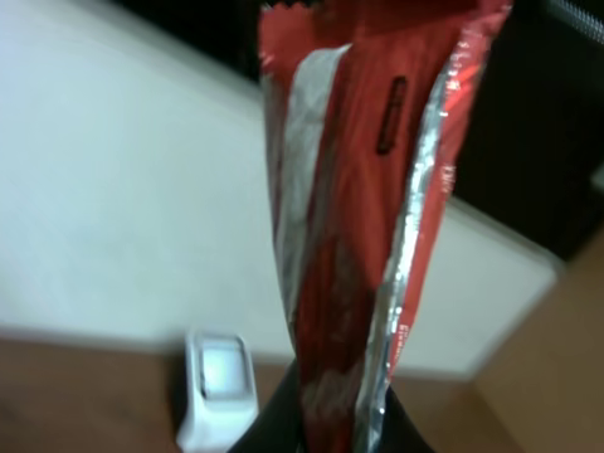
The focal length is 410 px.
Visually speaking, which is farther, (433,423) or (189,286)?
(433,423)

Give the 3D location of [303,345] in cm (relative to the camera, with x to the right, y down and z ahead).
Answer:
(0.0, 2.1, 7.1)

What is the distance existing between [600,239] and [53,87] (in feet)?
3.531

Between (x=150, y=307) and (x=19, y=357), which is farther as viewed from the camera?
(x=150, y=307)

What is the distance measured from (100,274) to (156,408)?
0.180 m

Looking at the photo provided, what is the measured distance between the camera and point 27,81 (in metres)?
0.372

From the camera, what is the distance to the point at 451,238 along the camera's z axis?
2.402ft

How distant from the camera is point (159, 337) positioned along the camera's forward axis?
0.586 metres

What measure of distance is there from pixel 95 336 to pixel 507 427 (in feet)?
3.077

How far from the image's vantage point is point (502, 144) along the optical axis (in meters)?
0.700

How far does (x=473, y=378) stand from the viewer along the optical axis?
1066mm

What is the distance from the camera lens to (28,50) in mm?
361

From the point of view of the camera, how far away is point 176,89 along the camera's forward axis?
421mm

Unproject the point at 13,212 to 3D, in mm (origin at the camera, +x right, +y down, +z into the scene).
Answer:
(-288, -14, 425)

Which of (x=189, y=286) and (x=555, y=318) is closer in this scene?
(x=189, y=286)

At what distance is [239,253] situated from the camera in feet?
1.830

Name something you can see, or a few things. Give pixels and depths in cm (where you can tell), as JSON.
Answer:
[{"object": "wrapper", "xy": [355, 189]}, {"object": "scanner", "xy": [218, 385], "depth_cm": 50.8}]

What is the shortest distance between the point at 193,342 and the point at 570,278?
2.916 ft
